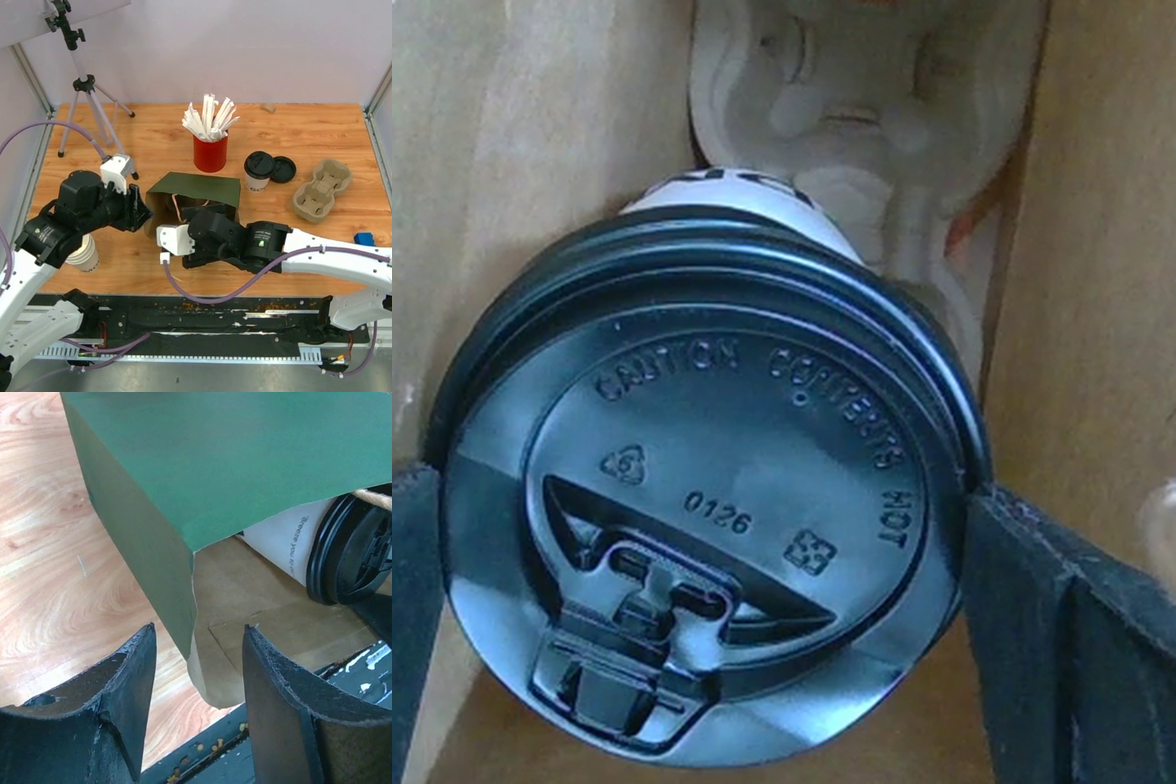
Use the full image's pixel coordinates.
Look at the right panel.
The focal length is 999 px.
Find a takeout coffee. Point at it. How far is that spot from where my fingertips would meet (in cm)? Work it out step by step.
Where the fingertips would meet: pixel (702, 493), depth ≈ 14.9 cm
Takeout coffee: pixel (696, 437), depth ≈ 13.7 cm
Forward = object depth - fingertip depth = 13.7 - 14.9 = -1.2 cm
Right of the fingertips ≈ 0.0 cm
Down from the fingertips ≈ -0.9 cm
Total distance = sqrt(forward^2 + right^2 + down^2) = sqrt((-1.2)^2 + 0.0^2 + (-0.9)^2) = 1.5 cm
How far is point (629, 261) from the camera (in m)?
0.133
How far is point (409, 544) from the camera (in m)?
0.129
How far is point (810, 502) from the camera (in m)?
0.139
